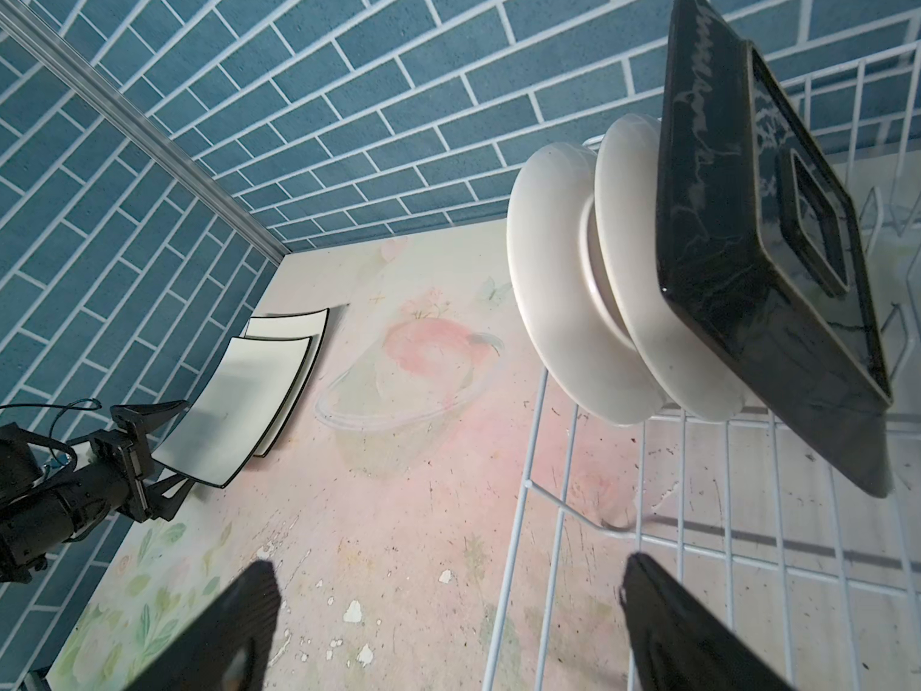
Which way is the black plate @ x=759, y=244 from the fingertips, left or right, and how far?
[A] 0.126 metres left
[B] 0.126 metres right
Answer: [B] 0.126 metres right
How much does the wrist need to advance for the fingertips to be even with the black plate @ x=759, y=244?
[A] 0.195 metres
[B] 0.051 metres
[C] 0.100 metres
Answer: [C] 0.100 metres
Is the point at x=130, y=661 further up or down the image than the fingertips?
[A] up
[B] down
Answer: [B] down
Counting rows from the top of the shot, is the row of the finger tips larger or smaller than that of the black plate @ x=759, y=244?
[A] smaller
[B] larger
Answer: [B] larger
